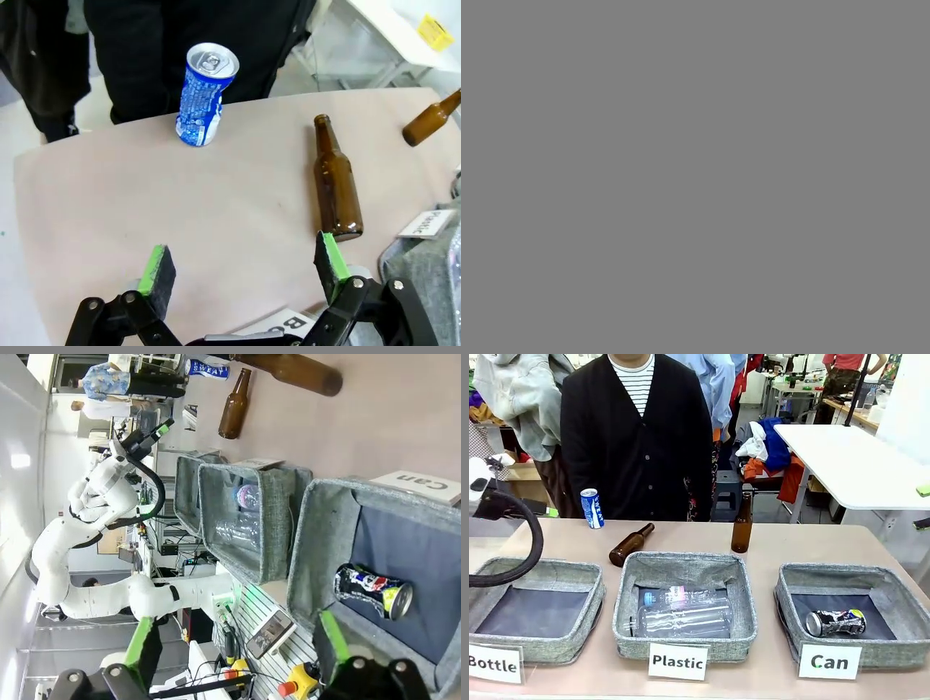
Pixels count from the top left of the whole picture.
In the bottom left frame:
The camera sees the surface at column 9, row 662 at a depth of 2.748 metres.
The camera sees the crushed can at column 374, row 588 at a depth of 0.339 metres.
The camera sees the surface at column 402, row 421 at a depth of 0.337 metres.
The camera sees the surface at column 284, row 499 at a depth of 0.502 metres.
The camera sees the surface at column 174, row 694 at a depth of 0.685 metres.
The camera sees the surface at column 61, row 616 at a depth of 2.168 metres.
